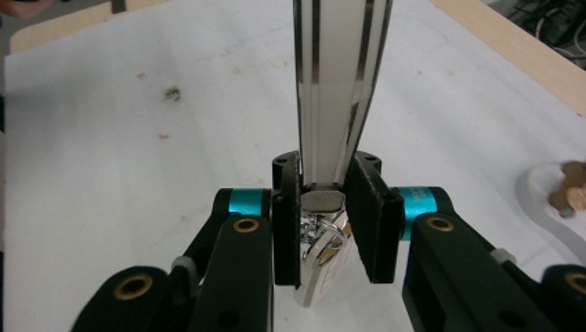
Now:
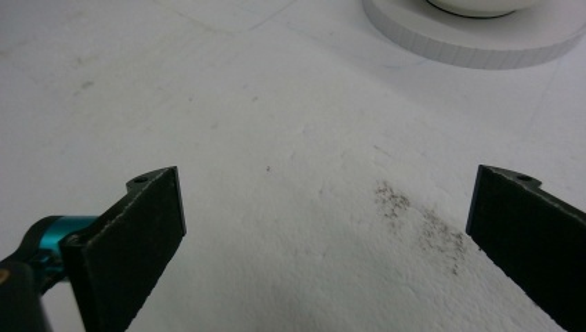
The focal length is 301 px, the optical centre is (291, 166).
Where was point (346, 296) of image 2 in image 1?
out of view
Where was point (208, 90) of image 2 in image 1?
out of view
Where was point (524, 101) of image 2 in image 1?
out of view
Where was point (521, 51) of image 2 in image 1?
out of view
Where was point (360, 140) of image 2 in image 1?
out of view
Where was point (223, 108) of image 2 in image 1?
out of view
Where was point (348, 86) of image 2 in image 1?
out of view
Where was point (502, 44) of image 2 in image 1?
out of view
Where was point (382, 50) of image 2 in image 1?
out of view
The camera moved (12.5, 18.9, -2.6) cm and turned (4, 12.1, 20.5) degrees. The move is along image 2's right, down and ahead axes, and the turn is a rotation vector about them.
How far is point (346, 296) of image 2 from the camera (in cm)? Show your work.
In image 1: out of view, so can't triangulate
Depth by eye ≈ 13.0 cm
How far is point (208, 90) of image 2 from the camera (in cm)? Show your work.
In image 1: out of view, so can't triangulate
Depth by eye ≈ 20.6 cm
